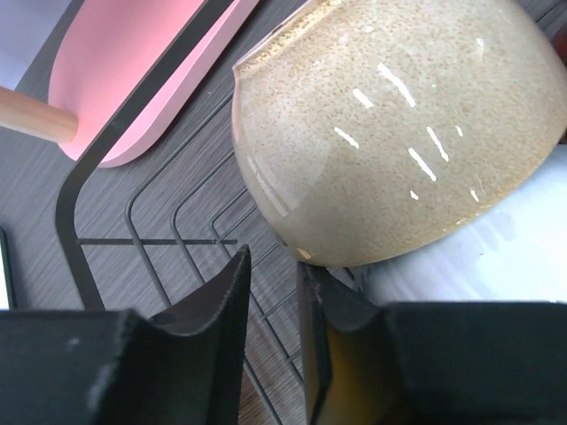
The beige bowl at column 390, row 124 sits 9.0 centimetres from the camera.
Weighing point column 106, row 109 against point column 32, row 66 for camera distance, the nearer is point column 106, row 109.
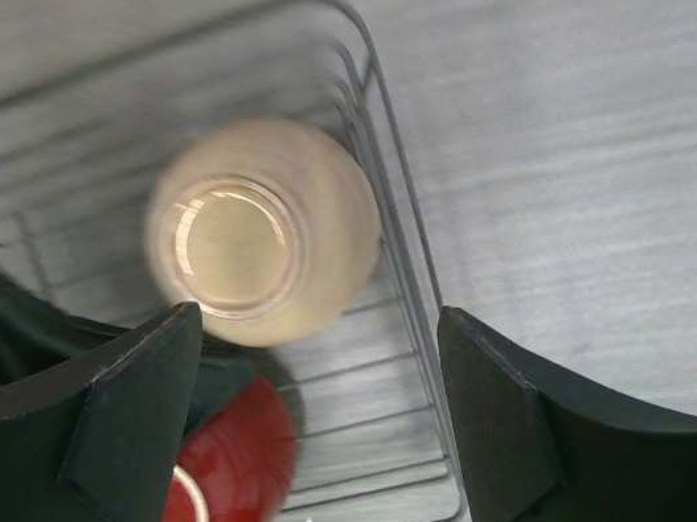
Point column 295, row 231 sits 20.6 centimetres from the camera.
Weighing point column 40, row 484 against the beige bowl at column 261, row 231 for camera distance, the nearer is point column 40, row 484.
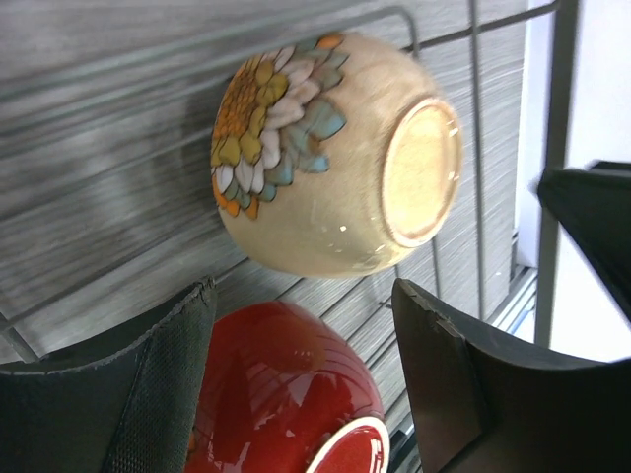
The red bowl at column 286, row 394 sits 14.2 centimetres from the camera.
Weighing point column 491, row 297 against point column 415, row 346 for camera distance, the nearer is point column 415, row 346.
